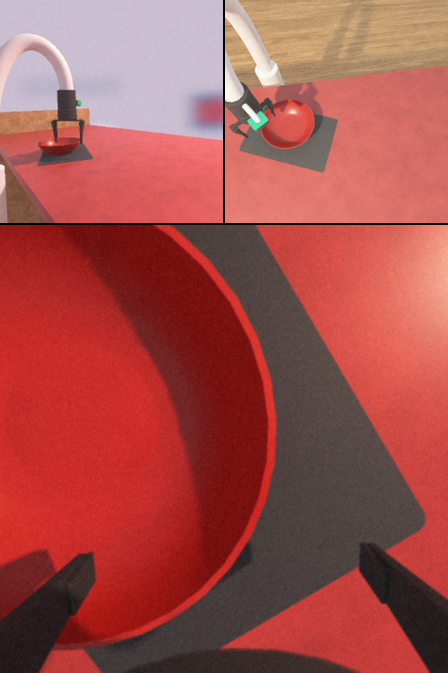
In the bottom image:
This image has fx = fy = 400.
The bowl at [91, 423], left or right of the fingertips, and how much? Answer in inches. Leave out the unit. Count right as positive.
-2.7
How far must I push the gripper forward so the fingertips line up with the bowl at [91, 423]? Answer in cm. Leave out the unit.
5.4
